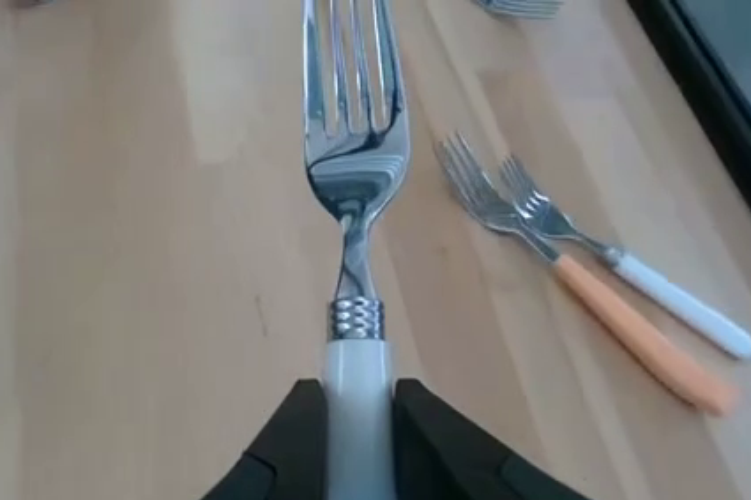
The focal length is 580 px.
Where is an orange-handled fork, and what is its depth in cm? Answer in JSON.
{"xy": [679, 371], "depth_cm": 28.9}
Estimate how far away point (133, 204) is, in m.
0.296
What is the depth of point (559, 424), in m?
0.276
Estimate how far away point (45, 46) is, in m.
0.331
